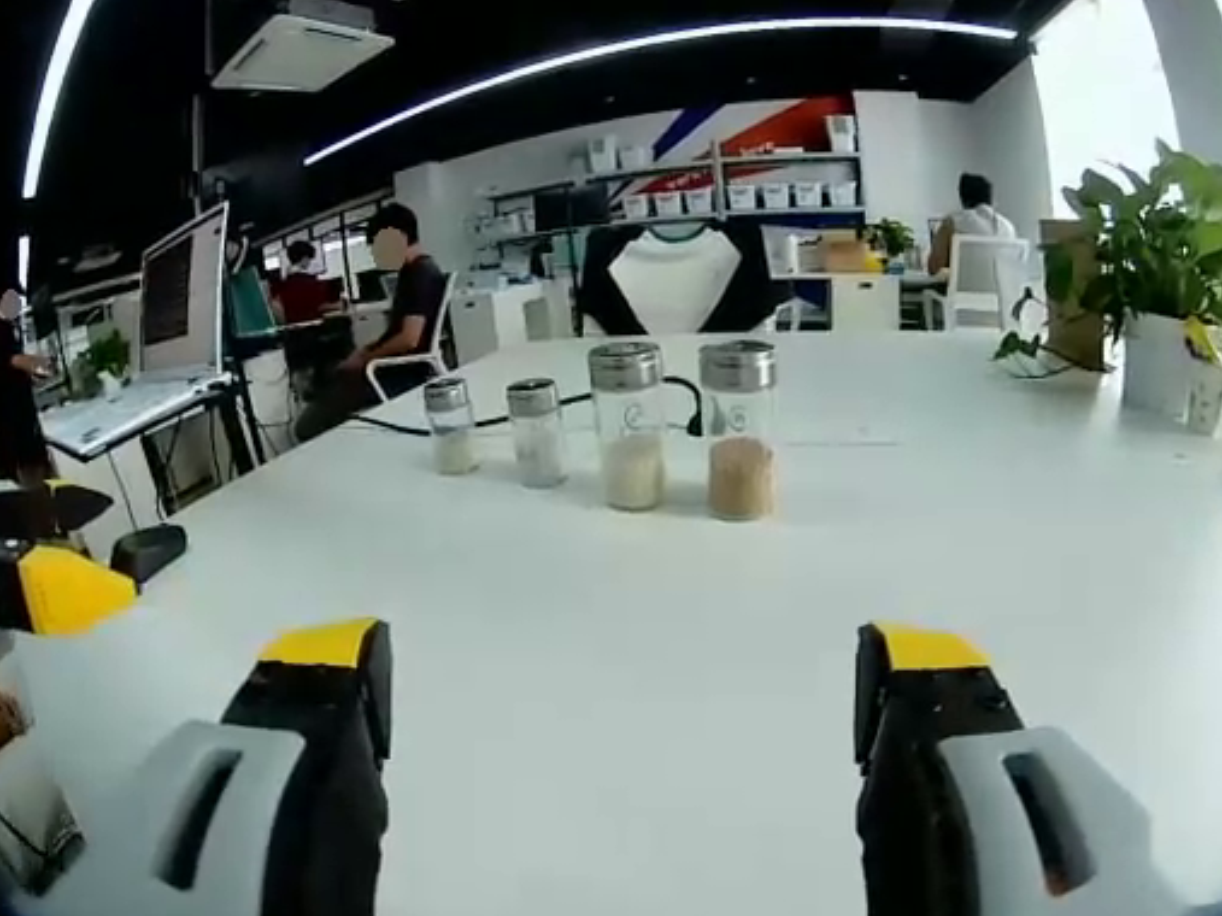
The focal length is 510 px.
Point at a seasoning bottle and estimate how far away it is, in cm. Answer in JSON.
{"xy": [625, 367], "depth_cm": 36.9}
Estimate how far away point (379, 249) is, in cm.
202.6
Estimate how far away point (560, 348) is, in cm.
113.1
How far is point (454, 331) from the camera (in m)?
3.58
